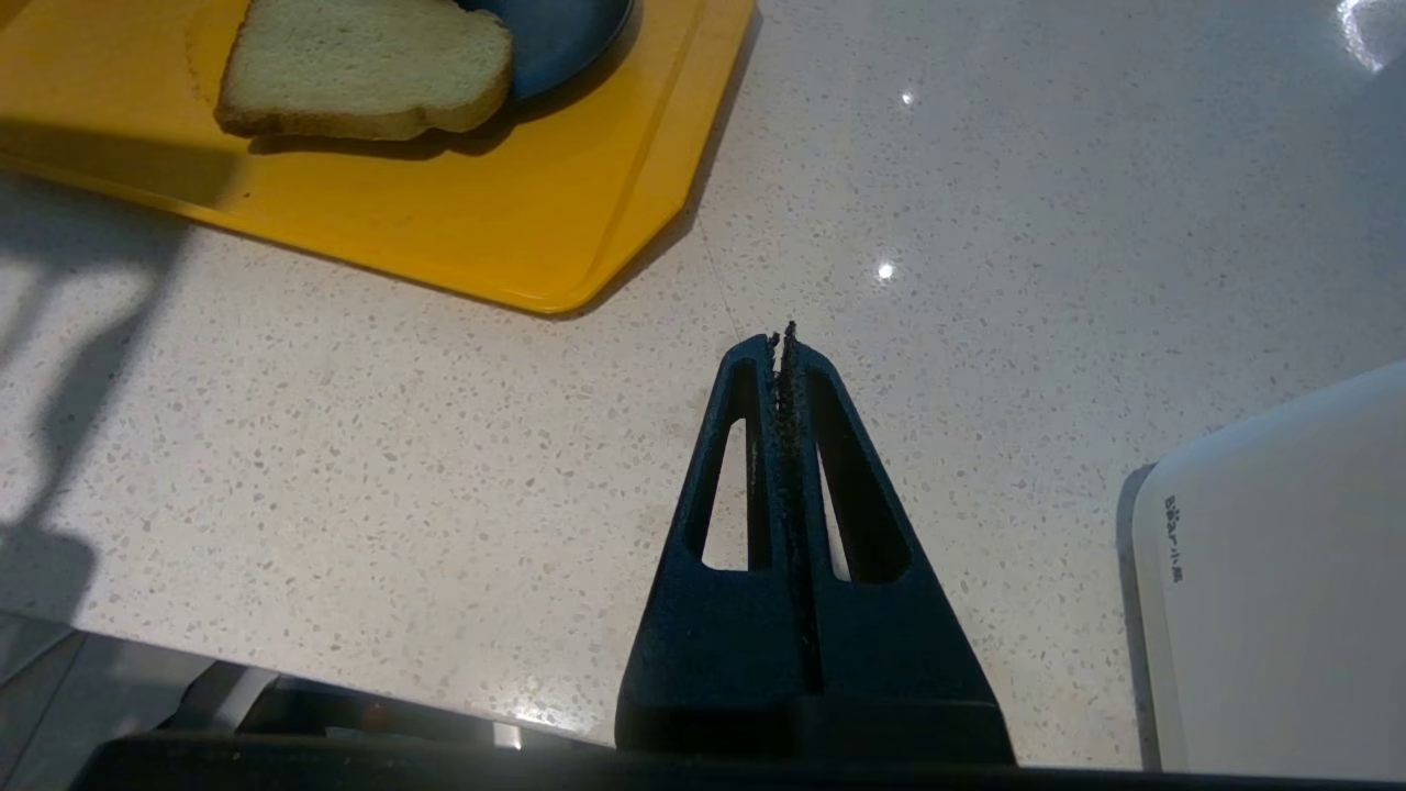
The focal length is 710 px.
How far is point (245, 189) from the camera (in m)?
0.35
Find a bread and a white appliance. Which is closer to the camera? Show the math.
Bread: pixel (374, 69), depth ≈ 33.7 cm
White appliance: pixel (1271, 503), depth ≈ 23.7 cm
Comparison: 23.7 < 33.7
Closer to the camera: white appliance
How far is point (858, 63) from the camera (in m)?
0.40
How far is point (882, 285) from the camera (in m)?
0.35
